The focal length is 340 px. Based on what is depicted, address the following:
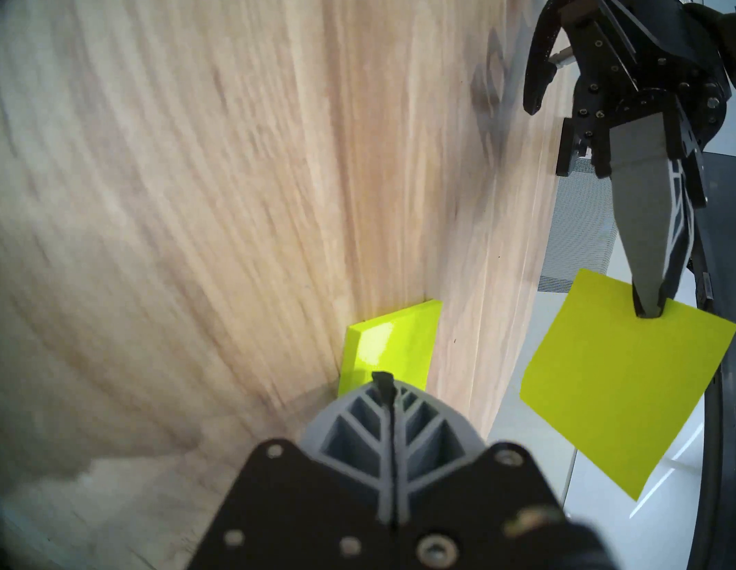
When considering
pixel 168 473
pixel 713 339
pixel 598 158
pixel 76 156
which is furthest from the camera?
pixel 598 158

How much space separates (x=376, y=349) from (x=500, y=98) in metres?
0.18

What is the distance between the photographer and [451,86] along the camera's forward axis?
0.14 meters

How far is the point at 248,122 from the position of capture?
67 mm

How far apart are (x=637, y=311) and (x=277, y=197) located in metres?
0.14

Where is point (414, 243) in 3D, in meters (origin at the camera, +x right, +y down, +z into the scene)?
(0.020, -0.018, 0.143)

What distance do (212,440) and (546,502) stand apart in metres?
0.07

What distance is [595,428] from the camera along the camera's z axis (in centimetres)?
12.1

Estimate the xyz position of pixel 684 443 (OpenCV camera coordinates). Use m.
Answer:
(2.335, 1.174, 1.909)

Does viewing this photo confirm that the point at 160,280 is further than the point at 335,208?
No

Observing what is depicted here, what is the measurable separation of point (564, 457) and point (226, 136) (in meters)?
2.86

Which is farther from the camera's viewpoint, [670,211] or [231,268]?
[670,211]

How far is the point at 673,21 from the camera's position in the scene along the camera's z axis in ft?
0.36

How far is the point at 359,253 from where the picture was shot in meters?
0.11

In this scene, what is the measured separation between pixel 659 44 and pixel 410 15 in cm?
10.7

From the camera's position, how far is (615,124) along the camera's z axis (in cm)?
13.1

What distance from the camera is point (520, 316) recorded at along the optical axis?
57.5cm

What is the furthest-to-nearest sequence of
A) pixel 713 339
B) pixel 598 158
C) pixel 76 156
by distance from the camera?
pixel 598 158, pixel 713 339, pixel 76 156

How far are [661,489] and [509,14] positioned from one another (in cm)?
330.9

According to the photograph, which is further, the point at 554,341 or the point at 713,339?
the point at 554,341

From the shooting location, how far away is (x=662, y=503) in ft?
6.26

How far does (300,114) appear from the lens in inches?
3.04

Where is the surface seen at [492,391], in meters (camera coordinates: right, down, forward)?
(0.192, 0.165, 0.498)
